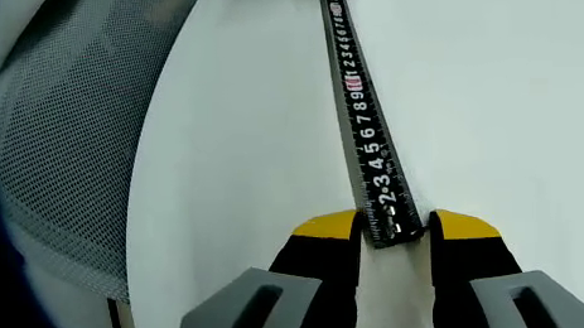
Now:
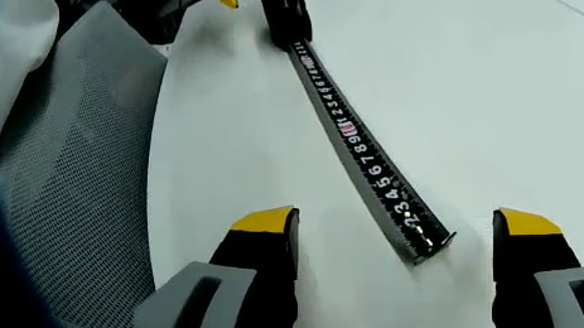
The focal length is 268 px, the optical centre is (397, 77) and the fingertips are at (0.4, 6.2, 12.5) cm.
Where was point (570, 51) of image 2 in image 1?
out of view
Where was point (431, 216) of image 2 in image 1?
[408, 200]
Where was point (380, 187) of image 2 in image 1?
[366, 152]
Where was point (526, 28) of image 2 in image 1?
[574, 30]
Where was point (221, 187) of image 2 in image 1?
[218, 117]
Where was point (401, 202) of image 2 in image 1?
[383, 175]
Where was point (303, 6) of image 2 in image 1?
out of view
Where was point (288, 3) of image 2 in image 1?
out of view
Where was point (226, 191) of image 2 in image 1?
[221, 122]
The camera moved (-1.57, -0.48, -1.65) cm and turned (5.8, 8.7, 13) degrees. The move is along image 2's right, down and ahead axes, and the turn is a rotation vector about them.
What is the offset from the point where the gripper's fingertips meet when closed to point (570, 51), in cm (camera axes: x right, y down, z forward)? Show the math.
Same point in image 1: out of view, so can't triangulate
Depth by eye ≈ 25.4 cm
Right of the camera ≈ 19.4 cm
Down from the camera ≈ -3.0 cm
From the fingertips = (right, down, depth) − fingertips = (19.4, -3.0, 25.4) − (0.4, 6.2, 12.5) = (19.0, -9.2, 12.9) cm
Between the fingers? no
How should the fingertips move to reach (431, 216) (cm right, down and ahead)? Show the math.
Same point in image 1: (408, 200)
Lens distortion: large, but it mostly cancels out here
With the camera's turn undone = (408, 200) rotated by (-5.8, -8.7, -13) degrees = (399, 233)
Parallax in x = 399 − 431 = -32 px
Pixels from centre = 399 − 397 = 2 px
Depth = (focal length × move right − pixels from centre × move ahead) / parallax = (268 × (-1.57) − 2 × (-1.65)) / (-32) = (-420.76 − (-3.3)) / (-32) = -417.46 / (-32) = 13.0 cm
Right of the camera ≈ 1.8 cm
Down from the camera ≈ 7.5 cm
From the fingertips = (right, down, depth) − fingertips = (1.8, 7.5, 13.0) − (0.4, 6.2, 12.5) = (1.4, 1.3, 0.5) cm
Between the fingers? maybe
